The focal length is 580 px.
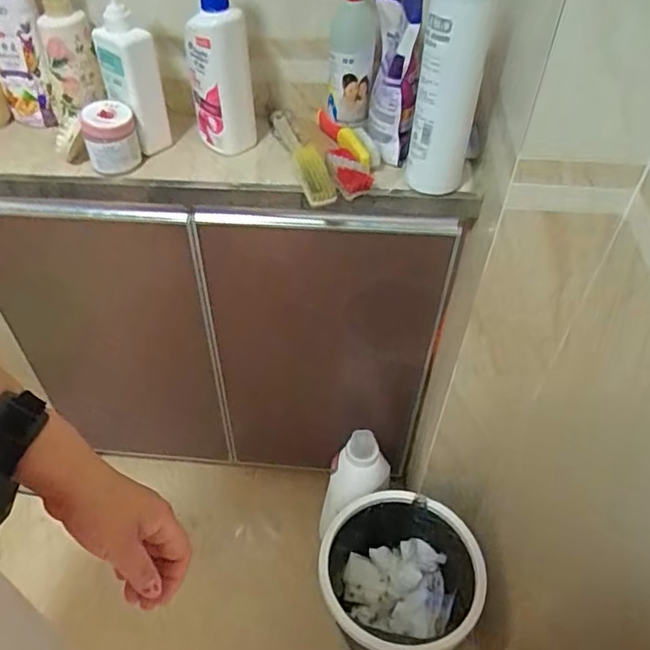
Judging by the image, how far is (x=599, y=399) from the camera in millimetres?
826

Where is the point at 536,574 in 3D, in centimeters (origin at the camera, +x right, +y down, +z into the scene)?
(36.9, 43.7, 101.4)

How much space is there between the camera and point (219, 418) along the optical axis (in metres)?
1.210

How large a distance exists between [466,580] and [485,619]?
129 mm

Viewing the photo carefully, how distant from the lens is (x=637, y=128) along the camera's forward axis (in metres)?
0.673

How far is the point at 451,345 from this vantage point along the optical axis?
1.035 meters

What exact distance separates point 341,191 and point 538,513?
25.13 inches

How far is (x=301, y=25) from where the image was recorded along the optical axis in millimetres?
812

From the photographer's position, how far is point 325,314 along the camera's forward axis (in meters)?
1.214

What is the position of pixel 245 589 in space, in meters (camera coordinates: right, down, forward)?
(-0.178, 0.593, 1.262)

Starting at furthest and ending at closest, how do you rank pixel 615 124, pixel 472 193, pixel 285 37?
pixel 285 37 → pixel 472 193 → pixel 615 124

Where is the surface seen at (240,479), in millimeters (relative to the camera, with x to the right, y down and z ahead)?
(-201, 369, 1351)

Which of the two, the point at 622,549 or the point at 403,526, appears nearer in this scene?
the point at 622,549

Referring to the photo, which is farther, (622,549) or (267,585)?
(267,585)

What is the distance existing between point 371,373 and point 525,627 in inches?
21.61

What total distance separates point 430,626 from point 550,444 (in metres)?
0.407

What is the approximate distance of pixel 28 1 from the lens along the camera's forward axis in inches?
30.82

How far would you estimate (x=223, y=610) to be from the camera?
1.231 metres

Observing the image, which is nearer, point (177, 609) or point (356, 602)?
point (356, 602)

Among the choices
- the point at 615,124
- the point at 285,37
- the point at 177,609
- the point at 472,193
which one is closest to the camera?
the point at 615,124

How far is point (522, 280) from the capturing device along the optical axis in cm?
74.4

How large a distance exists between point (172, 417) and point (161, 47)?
0.732 m

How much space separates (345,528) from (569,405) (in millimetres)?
448
